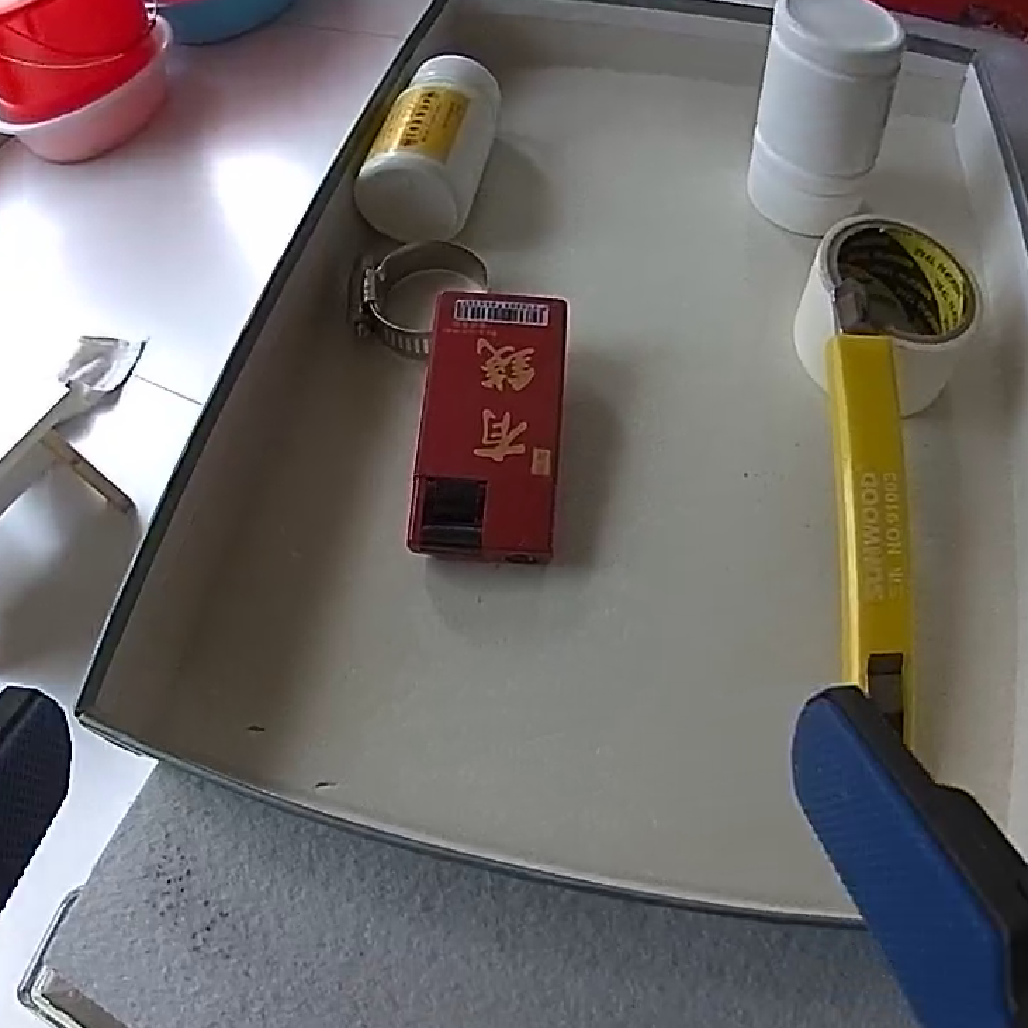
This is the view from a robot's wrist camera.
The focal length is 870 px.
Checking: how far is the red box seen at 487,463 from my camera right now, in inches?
7.9 in
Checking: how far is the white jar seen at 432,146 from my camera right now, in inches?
9.4 in
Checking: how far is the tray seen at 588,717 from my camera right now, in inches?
7.1 in
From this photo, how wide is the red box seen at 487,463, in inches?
1.3 in
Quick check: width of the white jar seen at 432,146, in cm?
3.3 cm
